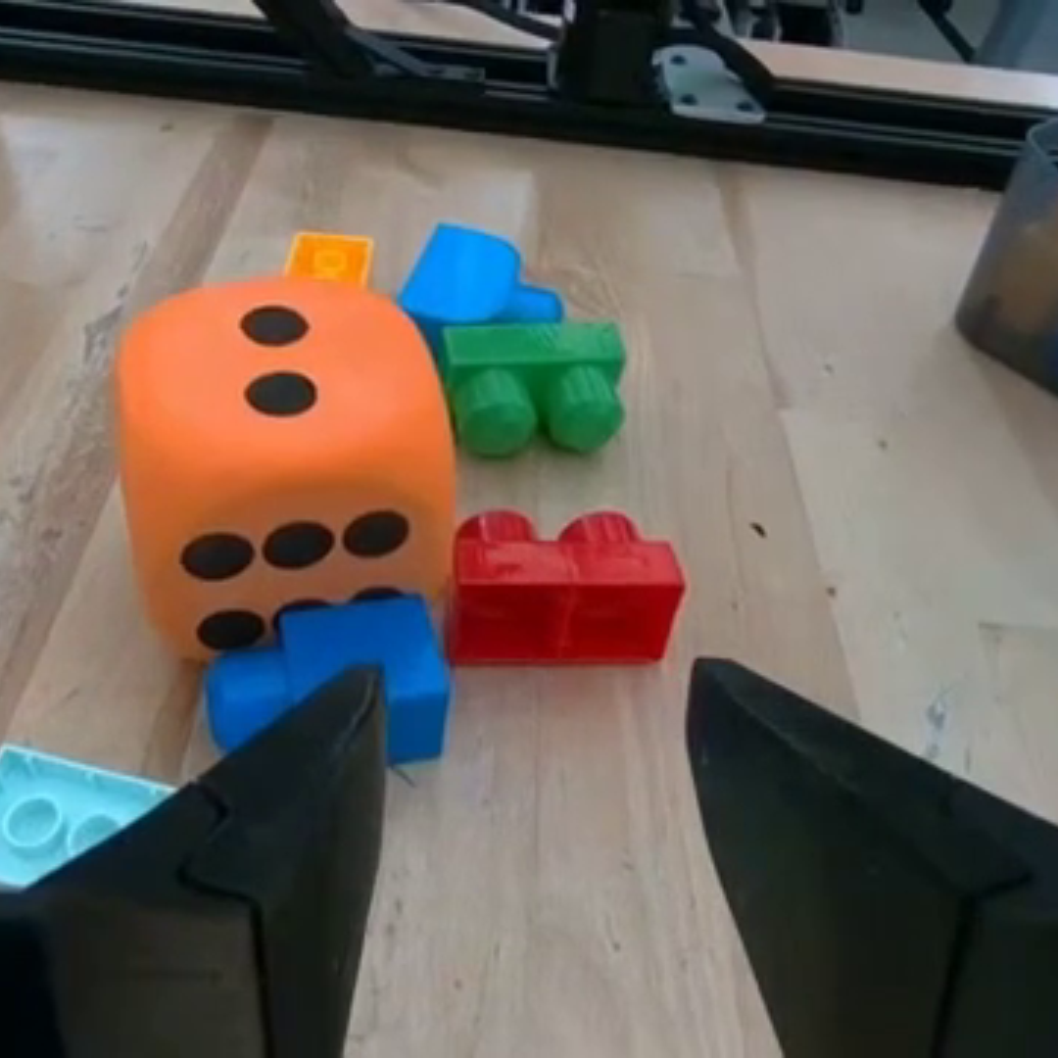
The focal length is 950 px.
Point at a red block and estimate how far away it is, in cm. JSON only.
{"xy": [565, 601], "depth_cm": 26.1}
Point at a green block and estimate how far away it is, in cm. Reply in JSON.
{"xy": [533, 371], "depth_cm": 32.5}
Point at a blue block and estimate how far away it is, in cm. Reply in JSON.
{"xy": [48, 803], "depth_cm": 22.3}
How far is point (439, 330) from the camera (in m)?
0.336
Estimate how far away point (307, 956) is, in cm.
6.9
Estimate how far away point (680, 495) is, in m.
0.331
